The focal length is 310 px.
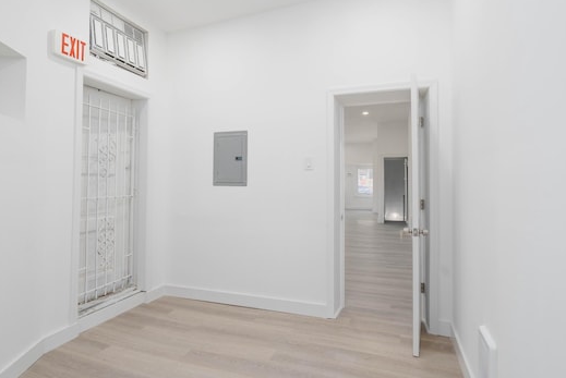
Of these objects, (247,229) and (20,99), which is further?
(247,229)

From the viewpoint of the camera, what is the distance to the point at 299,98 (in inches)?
121

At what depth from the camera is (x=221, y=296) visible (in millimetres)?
3380

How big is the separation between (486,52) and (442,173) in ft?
4.12

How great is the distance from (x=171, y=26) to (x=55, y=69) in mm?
1562

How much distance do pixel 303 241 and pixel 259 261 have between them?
0.54 meters

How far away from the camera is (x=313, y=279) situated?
3.05 meters

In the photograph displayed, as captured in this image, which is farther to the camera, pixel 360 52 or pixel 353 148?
pixel 353 148

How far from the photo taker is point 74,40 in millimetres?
2397

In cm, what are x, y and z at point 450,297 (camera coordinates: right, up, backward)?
(140, -91, -267)

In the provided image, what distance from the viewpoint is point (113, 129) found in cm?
313

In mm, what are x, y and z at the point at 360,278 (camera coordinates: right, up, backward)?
(1054, -1217, -4321)

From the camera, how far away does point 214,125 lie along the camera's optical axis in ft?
11.2

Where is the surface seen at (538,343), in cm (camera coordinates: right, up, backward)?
(86, -52, -110)

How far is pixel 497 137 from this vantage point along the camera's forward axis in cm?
146

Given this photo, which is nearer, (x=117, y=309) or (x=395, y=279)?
(x=117, y=309)

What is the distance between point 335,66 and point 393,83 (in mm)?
567

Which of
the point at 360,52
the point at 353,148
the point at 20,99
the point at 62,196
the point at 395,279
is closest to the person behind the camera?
the point at 20,99

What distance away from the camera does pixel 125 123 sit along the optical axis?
3.28 meters

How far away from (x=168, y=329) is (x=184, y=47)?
9.87 feet

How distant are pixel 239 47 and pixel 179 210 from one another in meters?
1.97

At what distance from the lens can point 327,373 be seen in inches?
84.7

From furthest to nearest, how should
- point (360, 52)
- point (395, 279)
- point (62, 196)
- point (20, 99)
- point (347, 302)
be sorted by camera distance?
point (395, 279), point (347, 302), point (360, 52), point (62, 196), point (20, 99)
